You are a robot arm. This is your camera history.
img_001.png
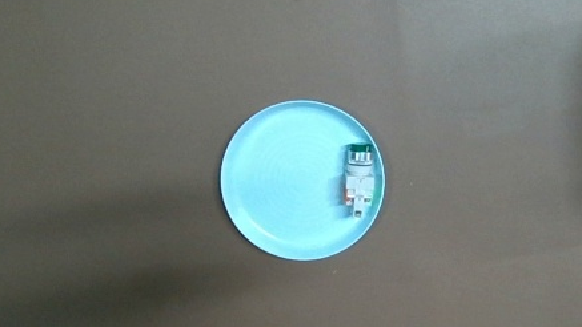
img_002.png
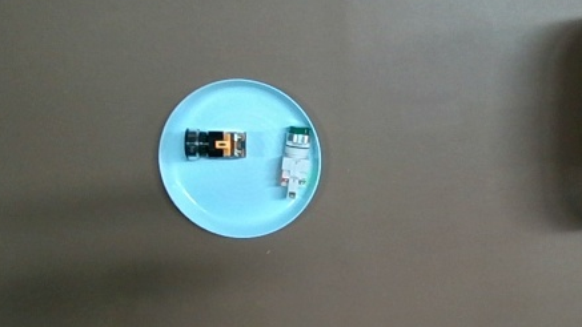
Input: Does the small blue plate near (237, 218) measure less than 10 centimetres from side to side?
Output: No
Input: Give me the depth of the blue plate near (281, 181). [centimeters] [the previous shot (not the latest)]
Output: 59.8
